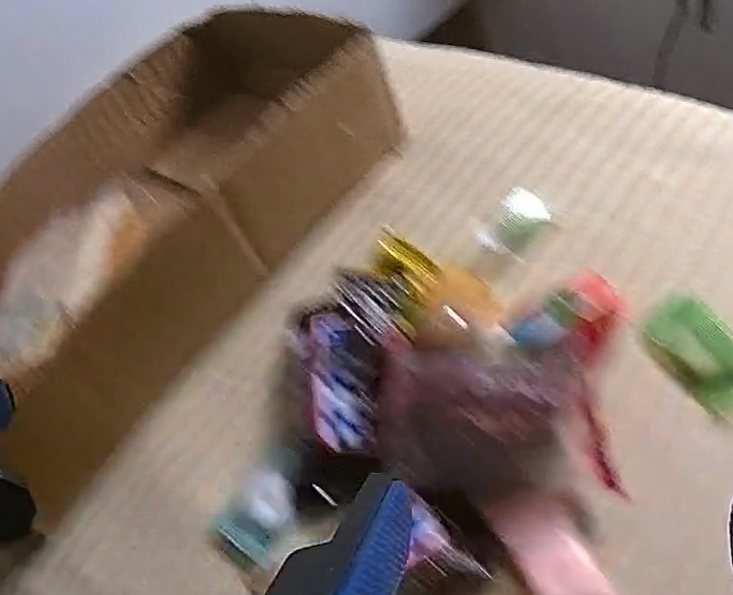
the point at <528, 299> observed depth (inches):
9.4
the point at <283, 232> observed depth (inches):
11.3
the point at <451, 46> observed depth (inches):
30.0
